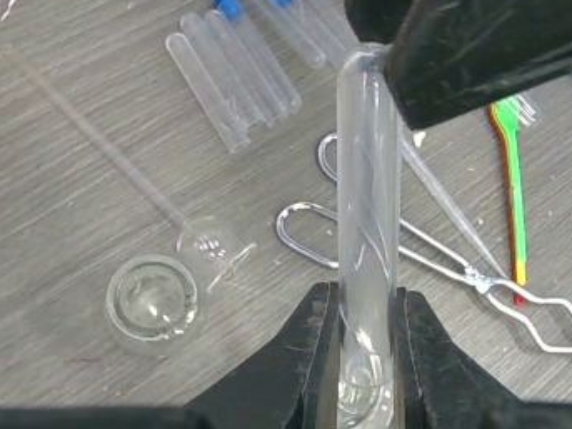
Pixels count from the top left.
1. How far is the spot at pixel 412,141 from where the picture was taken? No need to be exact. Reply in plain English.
The distance from the camera to the spot at pixel 412,141 is 40 cm.
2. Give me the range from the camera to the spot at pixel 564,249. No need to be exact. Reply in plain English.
The range from the camera to the spot at pixel 564,249 is 39 cm.
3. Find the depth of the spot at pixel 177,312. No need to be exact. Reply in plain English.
The range from the camera to the spot at pixel 177,312 is 35 cm.
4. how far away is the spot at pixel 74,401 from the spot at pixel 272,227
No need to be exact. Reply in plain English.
The 3D distance between the spot at pixel 272,227 and the spot at pixel 74,401 comes to 13 cm.
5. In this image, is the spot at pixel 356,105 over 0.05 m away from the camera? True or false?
true
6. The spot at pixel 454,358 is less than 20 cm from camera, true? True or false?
true
